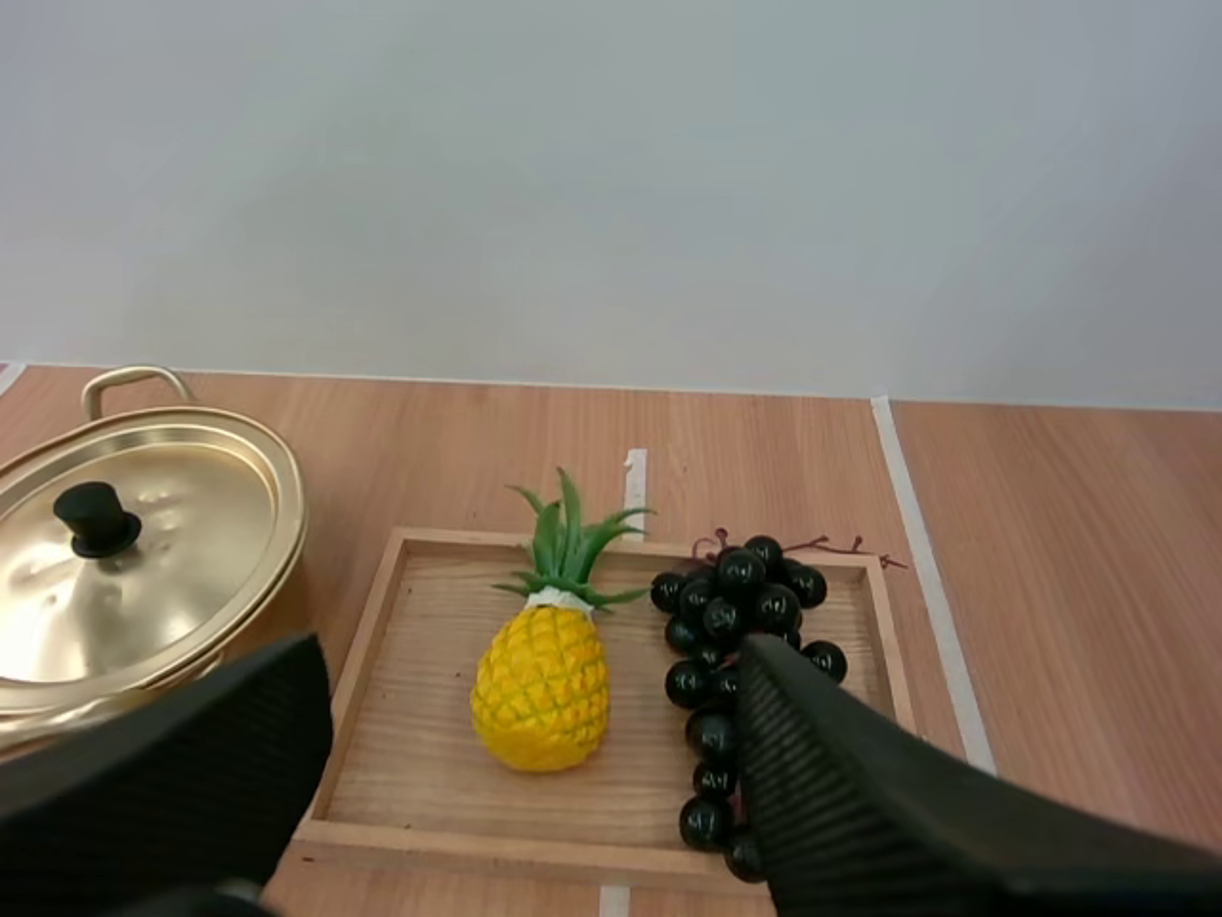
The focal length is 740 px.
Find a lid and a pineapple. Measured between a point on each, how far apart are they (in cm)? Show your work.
Lid: pixel (155, 524), depth ≈ 33.8 cm
Pineapple: pixel (541, 682), depth ≈ 29.5 cm
Difference across the image ≈ 19.2 cm
Depth difference = 33.8 - 29.5 = 4.3 cm
Straight-line distance = sqrt(difference across the image^2 + depth difference^2) = sqrt(19.2^2 + 4.3^2) = 19.7 cm
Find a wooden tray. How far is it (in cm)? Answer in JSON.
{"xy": [413, 788], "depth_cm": 32.3}
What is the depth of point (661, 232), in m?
0.43
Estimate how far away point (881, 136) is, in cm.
37.8
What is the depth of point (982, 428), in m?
0.49
